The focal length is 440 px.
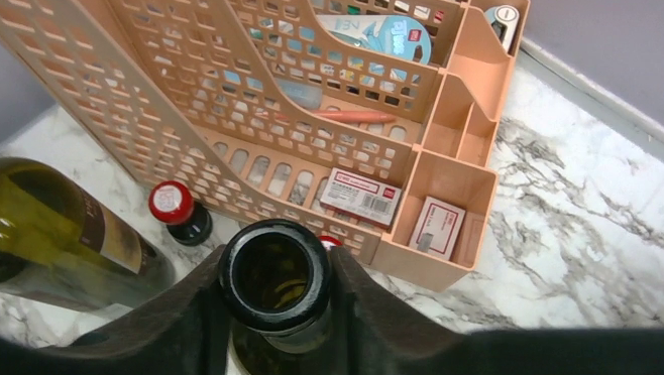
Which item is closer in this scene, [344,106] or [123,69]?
[123,69]

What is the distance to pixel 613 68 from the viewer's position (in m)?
0.472

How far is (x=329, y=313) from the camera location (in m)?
0.123

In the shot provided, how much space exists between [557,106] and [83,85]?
1.475 ft

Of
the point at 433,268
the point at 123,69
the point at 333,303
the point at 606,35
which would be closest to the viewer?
the point at 333,303

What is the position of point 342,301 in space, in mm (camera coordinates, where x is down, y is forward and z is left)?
(27, 103, -2)

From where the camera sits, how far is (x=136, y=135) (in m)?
0.315

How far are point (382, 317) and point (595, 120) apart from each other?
479 millimetres

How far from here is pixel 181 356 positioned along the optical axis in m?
0.076

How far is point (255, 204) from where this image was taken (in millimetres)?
361

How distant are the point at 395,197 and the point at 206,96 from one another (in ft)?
0.651

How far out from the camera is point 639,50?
1.450ft

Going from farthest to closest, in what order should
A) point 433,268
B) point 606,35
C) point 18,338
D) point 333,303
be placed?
point 606,35 > point 18,338 > point 433,268 > point 333,303

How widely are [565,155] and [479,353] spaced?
478 millimetres

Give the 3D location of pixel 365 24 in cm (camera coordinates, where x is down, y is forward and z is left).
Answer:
(-16.7, 45.8, -3.4)

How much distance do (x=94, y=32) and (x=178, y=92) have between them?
0.203 m

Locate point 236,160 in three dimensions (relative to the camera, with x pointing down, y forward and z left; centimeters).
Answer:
(-2.7, 44.5, 9.8)

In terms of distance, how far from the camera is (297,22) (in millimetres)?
392

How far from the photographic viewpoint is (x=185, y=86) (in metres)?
0.396

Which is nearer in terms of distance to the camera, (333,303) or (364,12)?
(333,303)

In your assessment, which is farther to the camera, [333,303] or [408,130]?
[408,130]

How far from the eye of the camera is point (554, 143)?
0.462 m

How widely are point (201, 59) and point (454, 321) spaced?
308 millimetres
